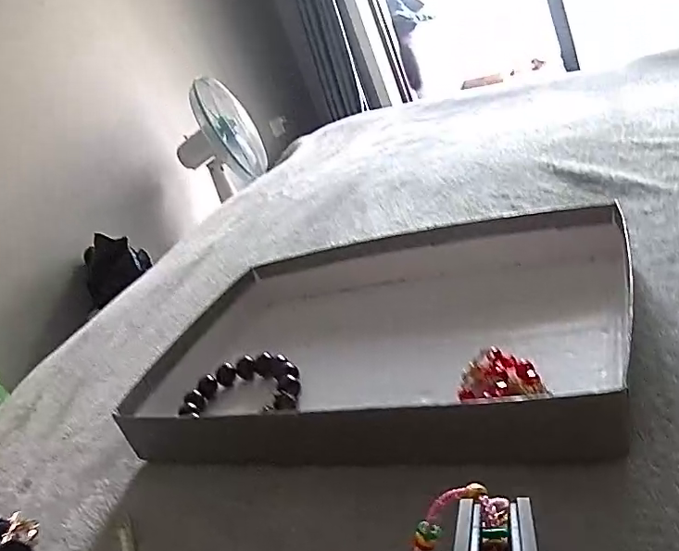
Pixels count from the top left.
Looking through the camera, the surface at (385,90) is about 264 cm away.
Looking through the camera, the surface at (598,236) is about 34 cm away.
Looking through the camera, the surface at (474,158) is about 64 cm away.
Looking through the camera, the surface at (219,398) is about 37 cm away.
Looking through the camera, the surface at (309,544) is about 22 cm away.
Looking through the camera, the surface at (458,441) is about 22 cm away.
